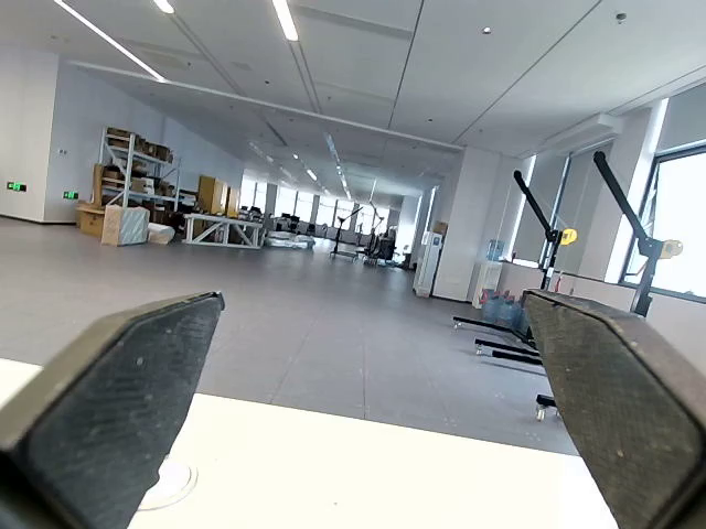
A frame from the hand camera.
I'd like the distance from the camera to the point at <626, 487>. Roughly 2.5 in.
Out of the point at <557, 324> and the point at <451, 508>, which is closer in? The point at <557, 324> is closer to the camera.
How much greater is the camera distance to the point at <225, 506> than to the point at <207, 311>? Around 6.3 in, I think.
